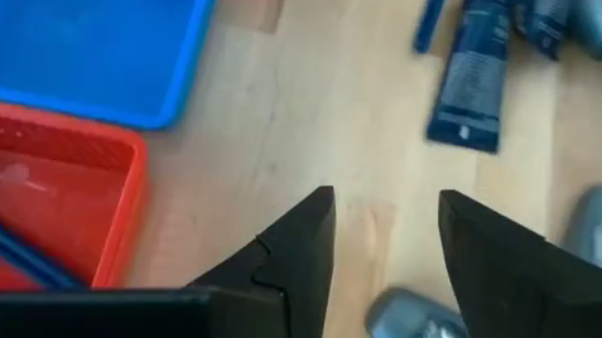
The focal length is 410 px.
1. In the left-right direction, how far is the blue basket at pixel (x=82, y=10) from the fingers?
15.8 cm left
2. How much further along its pointing direction must the tool tip go to reach the level of the dark tube?
13.9 cm
3. Can you confirm the jaws are lined up with the dark tube to within 4 cm? Reply YES or NO.
NO
4. In the tool frame, what's the up-or-down component of the offset to the blue basket from the tool axis?
4.3 cm up
